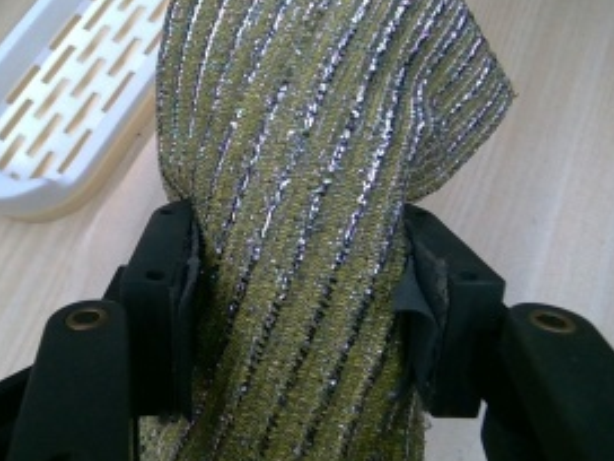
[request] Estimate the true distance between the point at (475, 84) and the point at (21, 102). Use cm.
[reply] They're about 18.6 cm apart.
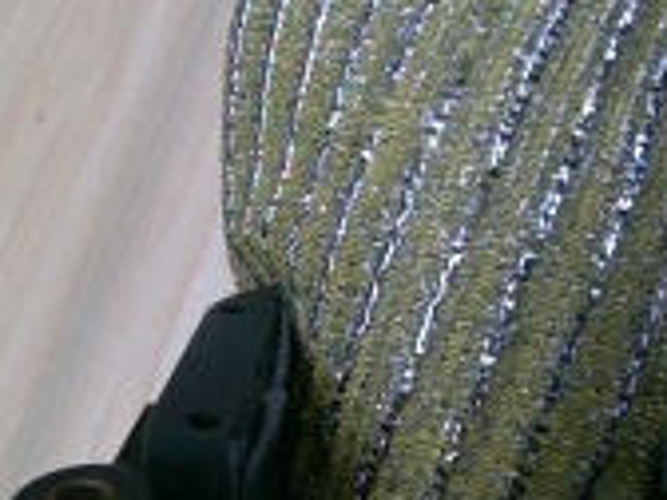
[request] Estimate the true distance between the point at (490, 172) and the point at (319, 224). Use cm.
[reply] They're about 1.9 cm apart.
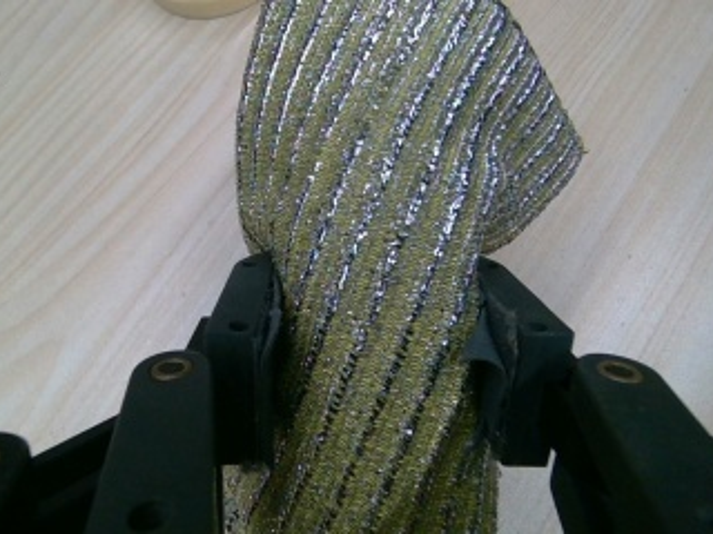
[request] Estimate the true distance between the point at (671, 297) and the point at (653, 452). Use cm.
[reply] They're about 13.0 cm apart.
